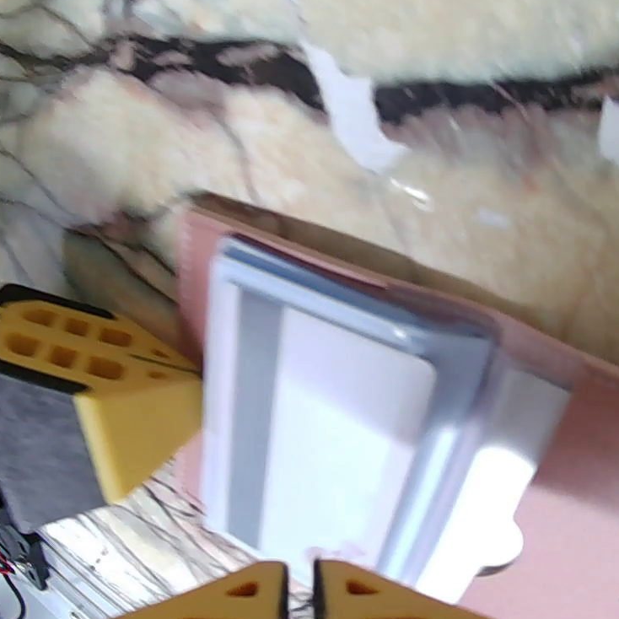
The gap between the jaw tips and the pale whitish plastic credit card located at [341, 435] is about 3.6 centimetres.
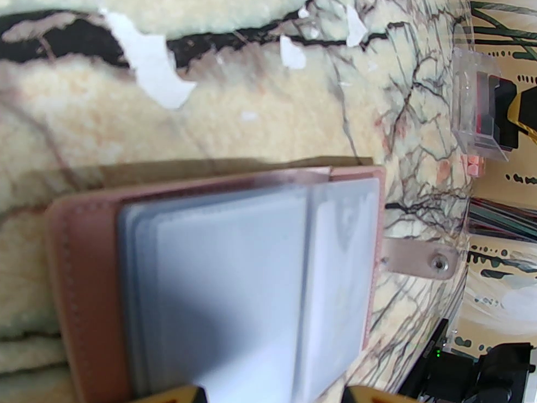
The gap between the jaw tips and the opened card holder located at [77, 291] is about 5.4 centimetres.
